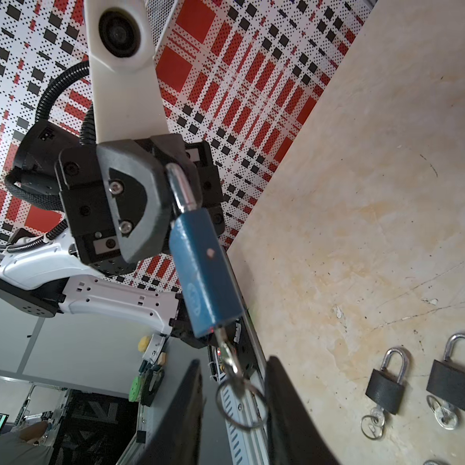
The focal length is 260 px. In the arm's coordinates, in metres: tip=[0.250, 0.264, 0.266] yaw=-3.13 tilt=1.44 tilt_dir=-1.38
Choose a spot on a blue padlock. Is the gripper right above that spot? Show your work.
Blue padlock: pixel (193, 235)
Spot straight below the gripper: right of the image
Gap right in the image ≈ 0.034 m (measured in the arm's xy plane; from this camera angle, the point appears left of the landing spot)
Gap up in the image ≈ 0.018 m
Image right, in the arm's axes = (cos(yaw), sin(yaw)) = (cos(-3.13), sin(-3.13)) = (-1.000, -0.012)
Image up, in the arm's axes = (-sin(yaw), cos(yaw)) = (0.012, -1.000)
Move = gap right × image right + gap up × image up = 0.034 × (-1.000, -0.012) + 0.018 × (0.012, -1.000) = (-0.034, -0.018) m
New position = tip + move = (0.250, 0.264) + (-0.034, -0.018) = (0.216, 0.246) m
Length of the move = √((-0.034)² + (-0.018)²) = 0.038 m
Lined up (within 0.02 m)? 0.038 ≥ 0.02, so no
